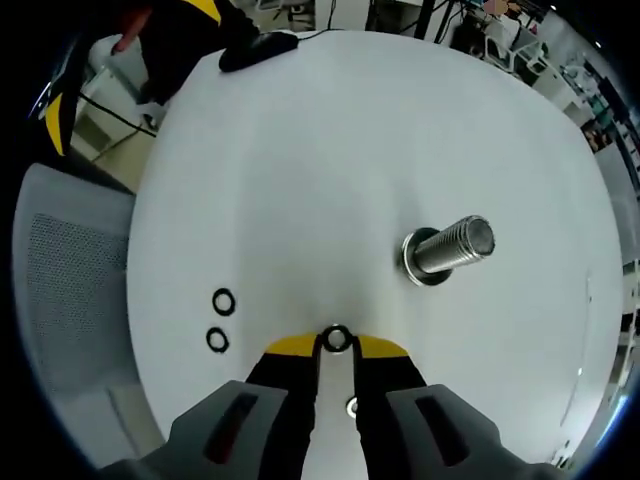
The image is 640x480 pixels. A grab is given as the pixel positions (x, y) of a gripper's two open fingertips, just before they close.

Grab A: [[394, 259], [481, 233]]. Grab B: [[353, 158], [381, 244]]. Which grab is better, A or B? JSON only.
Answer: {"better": "A", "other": "misses"}

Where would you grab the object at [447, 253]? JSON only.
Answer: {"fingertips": [[428, 214], [454, 290]]}

